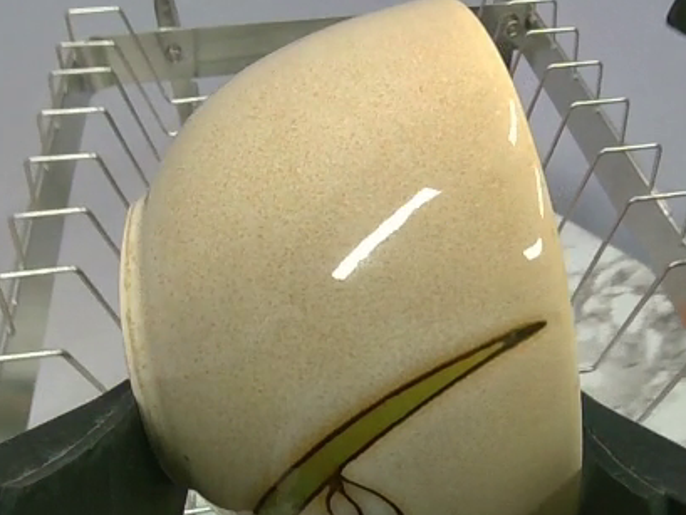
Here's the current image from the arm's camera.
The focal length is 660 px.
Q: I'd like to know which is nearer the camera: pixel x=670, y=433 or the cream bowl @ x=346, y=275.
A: Depth-wise, of pixel x=670, y=433 and the cream bowl @ x=346, y=275, the nearer is the cream bowl @ x=346, y=275.
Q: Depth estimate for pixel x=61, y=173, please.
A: Looking through the camera, pixel x=61, y=173 is about 11.4 inches away.
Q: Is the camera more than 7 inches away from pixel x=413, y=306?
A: No.
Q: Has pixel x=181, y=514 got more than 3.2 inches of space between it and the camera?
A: Yes.
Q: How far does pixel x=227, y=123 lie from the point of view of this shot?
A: The camera sees pixel x=227, y=123 at a depth of 4.1 inches.
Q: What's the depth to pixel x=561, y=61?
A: The distance between the lens and pixel x=561, y=61 is 13.0 inches.
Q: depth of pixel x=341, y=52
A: The range from the camera to pixel x=341, y=52 is 4.0 inches.
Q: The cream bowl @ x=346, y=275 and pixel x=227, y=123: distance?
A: The segment joining the cream bowl @ x=346, y=275 and pixel x=227, y=123 has a length of 1.3 inches.
